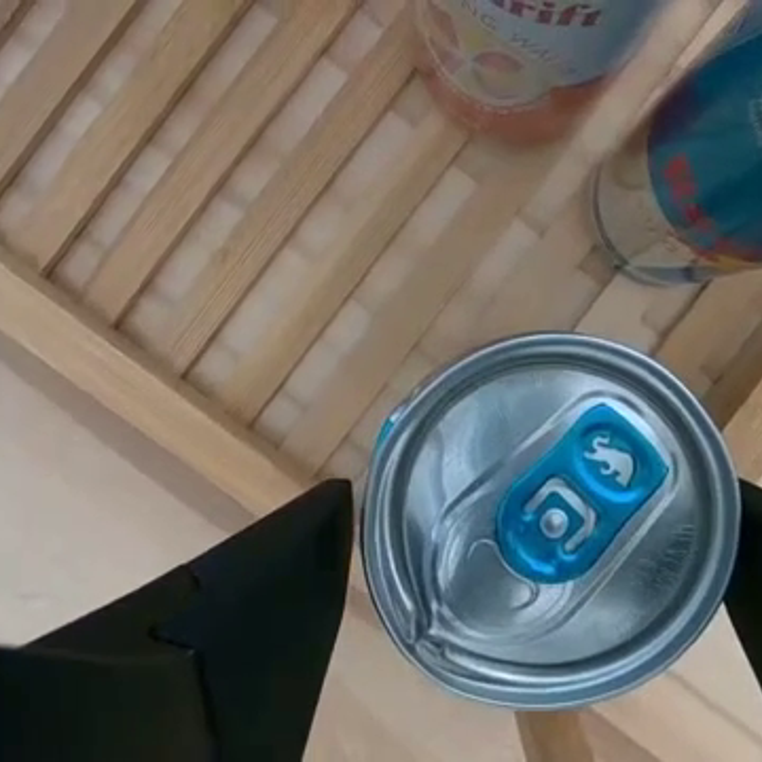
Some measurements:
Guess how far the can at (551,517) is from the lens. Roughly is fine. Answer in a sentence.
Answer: The camera is 9 centimeters from the can at (551,517).
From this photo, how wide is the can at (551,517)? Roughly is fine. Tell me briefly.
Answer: Approximately 5 centimeters.
